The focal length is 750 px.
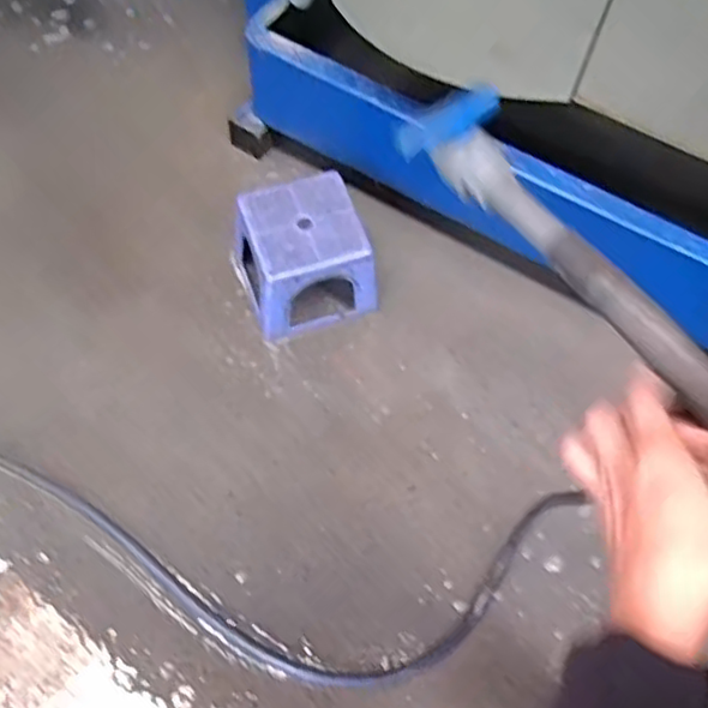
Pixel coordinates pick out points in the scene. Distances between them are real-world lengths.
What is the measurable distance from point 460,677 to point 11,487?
0.893 m

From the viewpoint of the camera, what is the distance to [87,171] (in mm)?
1771

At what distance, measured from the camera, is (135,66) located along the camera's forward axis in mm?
1902

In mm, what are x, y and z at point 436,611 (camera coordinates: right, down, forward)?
(146, 458, 1325)

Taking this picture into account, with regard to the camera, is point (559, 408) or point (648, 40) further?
point (559, 408)

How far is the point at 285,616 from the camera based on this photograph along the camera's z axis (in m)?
1.315

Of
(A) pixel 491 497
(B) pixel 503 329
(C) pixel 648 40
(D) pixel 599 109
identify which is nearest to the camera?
(C) pixel 648 40

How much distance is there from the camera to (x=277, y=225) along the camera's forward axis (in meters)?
1.454

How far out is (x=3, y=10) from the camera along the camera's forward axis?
1958 millimetres

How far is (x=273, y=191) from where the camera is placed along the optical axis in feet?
4.866

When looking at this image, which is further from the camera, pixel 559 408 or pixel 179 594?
pixel 559 408

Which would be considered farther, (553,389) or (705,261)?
(553,389)

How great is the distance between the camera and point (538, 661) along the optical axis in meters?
1.286

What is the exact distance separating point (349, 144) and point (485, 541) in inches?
34.12

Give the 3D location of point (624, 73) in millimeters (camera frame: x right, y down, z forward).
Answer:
(424, -439, 1185)

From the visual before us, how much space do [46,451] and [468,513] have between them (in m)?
0.821

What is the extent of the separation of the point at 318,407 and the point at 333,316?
197 millimetres

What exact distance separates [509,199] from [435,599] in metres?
0.989

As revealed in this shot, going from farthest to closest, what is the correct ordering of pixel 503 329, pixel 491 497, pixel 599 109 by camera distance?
pixel 503 329 → pixel 491 497 → pixel 599 109

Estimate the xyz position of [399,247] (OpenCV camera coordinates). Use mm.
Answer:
(98, -231, 1633)

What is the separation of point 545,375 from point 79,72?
1372 mm

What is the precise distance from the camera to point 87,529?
1.356m

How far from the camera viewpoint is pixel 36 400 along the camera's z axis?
4.878 ft
